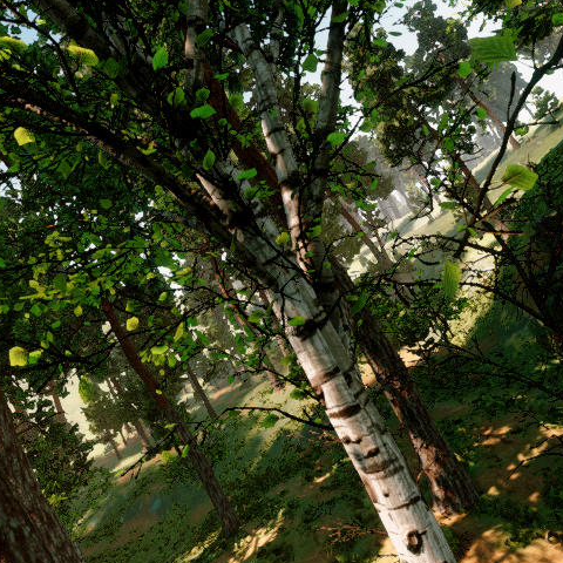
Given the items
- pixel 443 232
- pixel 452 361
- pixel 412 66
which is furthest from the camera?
pixel 412 66

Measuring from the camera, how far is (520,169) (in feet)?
6.90

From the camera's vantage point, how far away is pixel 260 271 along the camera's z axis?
4079mm

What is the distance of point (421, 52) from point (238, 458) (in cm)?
7059

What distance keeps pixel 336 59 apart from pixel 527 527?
35.7ft

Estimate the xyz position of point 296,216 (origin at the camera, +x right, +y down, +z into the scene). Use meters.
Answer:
(0.19, -0.88, 5.12)

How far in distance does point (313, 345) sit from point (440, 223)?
7274cm

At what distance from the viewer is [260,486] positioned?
69.1ft

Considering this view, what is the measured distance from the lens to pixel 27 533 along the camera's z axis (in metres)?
6.09

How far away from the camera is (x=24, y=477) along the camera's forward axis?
11870 mm

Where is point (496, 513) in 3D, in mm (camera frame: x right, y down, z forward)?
(5462, 5899, 9684)

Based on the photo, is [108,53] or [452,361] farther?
[452,361]

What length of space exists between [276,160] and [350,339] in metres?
2.64

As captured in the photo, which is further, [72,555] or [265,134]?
[72,555]

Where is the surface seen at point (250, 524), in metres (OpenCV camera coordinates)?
(-1.27, 9.80, 14.89)

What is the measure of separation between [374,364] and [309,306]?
24.2 ft

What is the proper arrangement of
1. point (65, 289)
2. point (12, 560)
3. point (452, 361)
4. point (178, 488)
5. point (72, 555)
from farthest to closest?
point (178, 488) > point (452, 361) > point (72, 555) > point (12, 560) > point (65, 289)

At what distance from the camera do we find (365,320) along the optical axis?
10.7 metres

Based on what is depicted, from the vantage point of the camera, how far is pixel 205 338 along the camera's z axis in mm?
5706

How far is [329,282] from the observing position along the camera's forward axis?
4.87 meters

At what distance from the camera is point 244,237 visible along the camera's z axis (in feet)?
14.3

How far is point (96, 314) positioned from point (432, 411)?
58.4ft

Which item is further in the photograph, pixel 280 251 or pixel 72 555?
pixel 72 555
